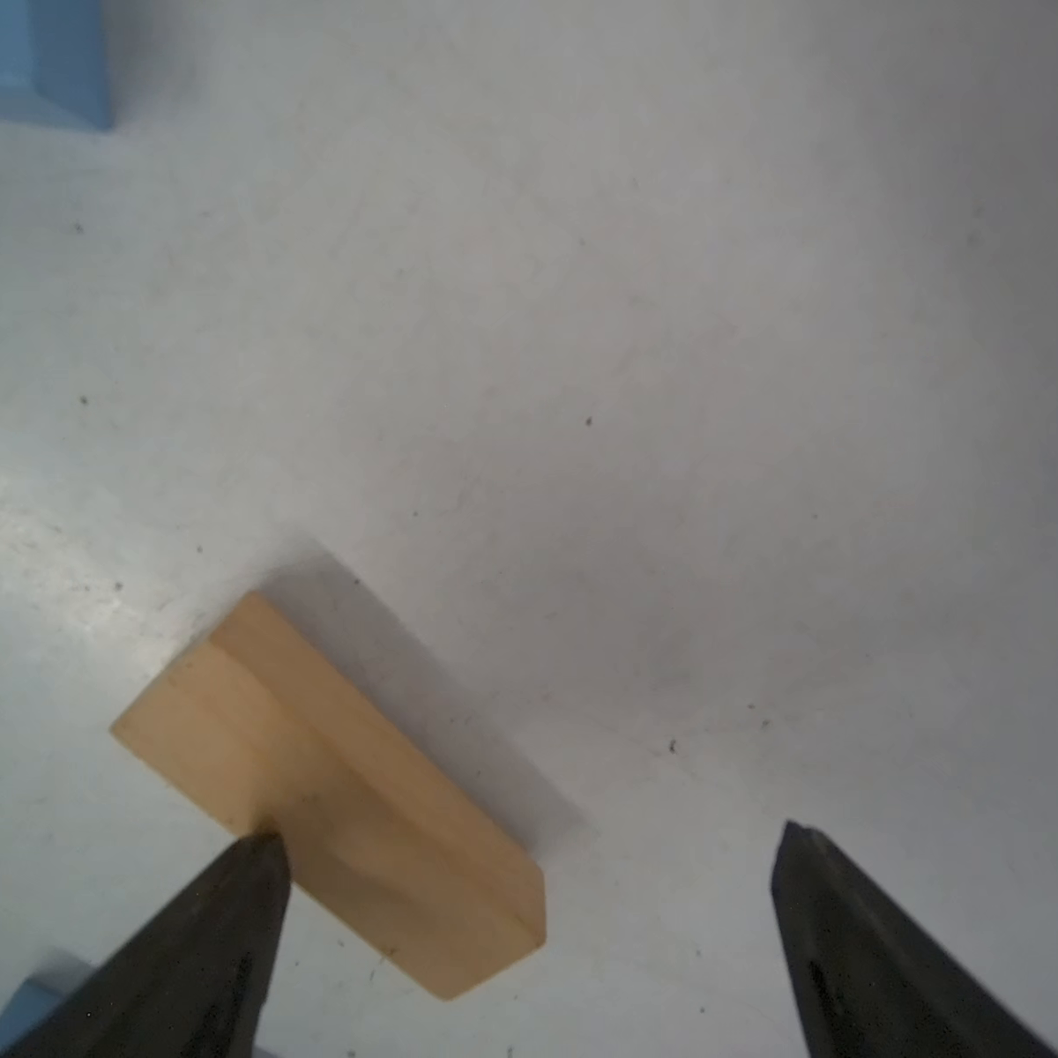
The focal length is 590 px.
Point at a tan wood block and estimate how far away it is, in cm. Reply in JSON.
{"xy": [251, 725], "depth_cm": 8.8}
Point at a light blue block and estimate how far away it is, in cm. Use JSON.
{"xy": [11, 60], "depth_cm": 6.3}
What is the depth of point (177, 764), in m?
0.088
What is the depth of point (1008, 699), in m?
0.121
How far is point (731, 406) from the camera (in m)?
0.098
